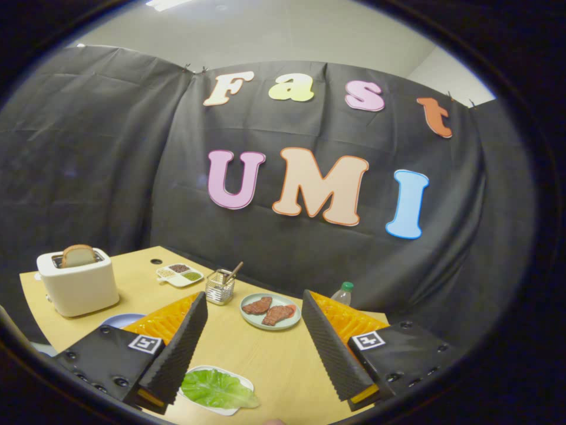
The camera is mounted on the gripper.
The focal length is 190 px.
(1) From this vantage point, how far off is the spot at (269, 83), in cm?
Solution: 73cm.
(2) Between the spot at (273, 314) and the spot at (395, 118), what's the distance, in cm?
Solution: 99cm.
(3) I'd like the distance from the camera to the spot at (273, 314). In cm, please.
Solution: 53cm.
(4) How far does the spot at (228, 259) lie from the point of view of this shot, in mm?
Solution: 855mm.
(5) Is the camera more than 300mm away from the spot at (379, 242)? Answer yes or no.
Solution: Yes.
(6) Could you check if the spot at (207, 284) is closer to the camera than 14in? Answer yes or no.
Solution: No.
